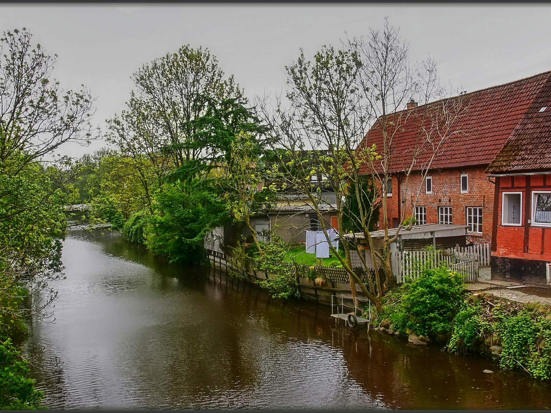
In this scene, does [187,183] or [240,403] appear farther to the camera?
[187,183]

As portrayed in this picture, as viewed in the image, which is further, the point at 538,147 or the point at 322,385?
the point at 538,147

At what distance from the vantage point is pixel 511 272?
49.0 feet

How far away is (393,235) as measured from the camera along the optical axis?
1604cm

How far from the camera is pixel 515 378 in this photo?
1055 cm

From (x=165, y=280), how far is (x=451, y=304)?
17460 millimetres

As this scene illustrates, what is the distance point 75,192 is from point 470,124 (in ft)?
57.9

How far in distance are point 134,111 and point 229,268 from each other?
52.3 ft

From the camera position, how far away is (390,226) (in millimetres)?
23697

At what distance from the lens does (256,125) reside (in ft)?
80.6

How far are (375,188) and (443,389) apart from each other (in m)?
11.0

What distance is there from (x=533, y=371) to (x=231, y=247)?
58.9 feet

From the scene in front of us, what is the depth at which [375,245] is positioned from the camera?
16.9 metres

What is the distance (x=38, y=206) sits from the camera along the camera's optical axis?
1298 cm

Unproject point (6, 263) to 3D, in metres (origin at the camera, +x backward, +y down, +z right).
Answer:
(-11.26, 1.41, -6.68)

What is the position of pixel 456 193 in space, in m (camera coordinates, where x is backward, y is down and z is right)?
(-20.76, -0.59, 8.27)

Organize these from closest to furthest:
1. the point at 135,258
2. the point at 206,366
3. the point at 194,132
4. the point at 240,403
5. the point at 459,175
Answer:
the point at 240,403
the point at 206,366
the point at 459,175
the point at 194,132
the point at 135,258

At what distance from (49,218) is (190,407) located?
7064 millimetres

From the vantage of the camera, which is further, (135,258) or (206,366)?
(135,258)

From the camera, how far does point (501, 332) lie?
1128 cm

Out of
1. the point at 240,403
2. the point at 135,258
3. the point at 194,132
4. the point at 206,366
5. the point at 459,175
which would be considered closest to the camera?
the point at 240,403

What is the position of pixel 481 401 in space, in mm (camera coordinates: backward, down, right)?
(-9593, 4119, 4347)

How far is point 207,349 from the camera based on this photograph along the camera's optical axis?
13.9 metres
